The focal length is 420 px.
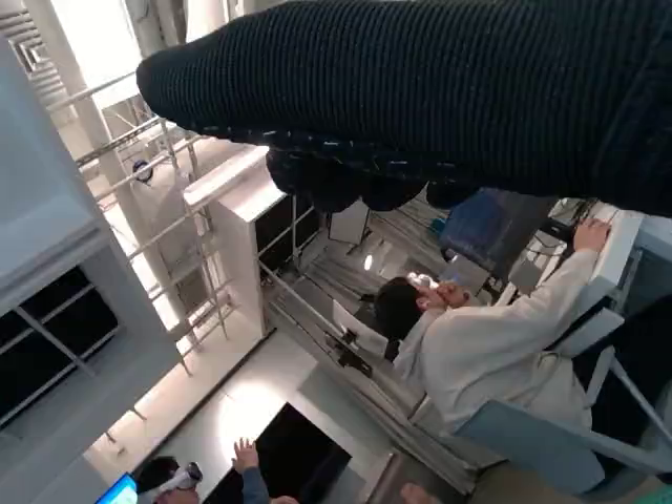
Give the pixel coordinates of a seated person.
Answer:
(492,358)

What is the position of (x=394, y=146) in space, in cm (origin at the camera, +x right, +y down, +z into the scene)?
(1.0, -1.7, 6.8)

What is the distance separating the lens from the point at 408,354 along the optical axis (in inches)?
47.25

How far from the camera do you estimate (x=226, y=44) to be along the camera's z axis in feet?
0.248

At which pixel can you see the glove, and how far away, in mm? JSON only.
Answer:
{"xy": [441, 95], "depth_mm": 62}

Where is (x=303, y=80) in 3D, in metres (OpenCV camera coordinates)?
(-0.005, -0.028, 0.069)

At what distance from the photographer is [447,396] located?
1.101 metres

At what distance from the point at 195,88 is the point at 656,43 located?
71 mm

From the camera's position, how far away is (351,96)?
6.7cm

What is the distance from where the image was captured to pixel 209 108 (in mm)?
80

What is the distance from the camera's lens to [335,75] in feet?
0.218

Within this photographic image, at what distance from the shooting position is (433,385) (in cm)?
113.2

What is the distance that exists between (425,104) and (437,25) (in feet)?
0.036

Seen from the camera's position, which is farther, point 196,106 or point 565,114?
point 196,106

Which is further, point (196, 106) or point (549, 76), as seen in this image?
point (196, 106)

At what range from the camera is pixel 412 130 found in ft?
0.217

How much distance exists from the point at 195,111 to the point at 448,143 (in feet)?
0.160

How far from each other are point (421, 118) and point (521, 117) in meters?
0.014
